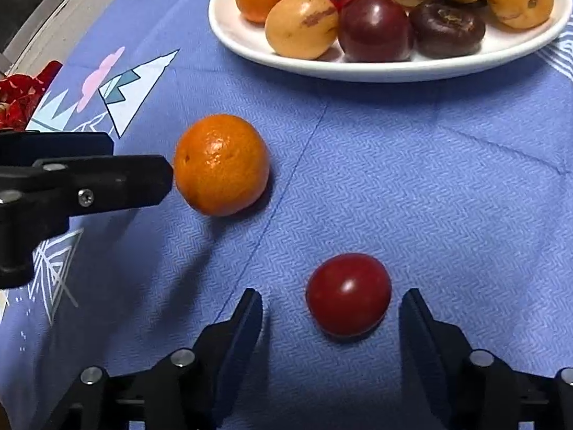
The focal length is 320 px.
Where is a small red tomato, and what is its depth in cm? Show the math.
Pixel: (347, 291)
Endpoints: (310, 312), (389, 278)
Apparent size = √((389 − 310)² + (312 − 278)²) = 86 px
Actual size ≈ 3.2 cm
Depth = focal length × actual size / apparent size = 320 × 3.2 / 86 = 11.9 cm
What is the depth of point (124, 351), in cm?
15.2
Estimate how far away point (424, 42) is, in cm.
14.5
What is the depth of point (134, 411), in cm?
6.0
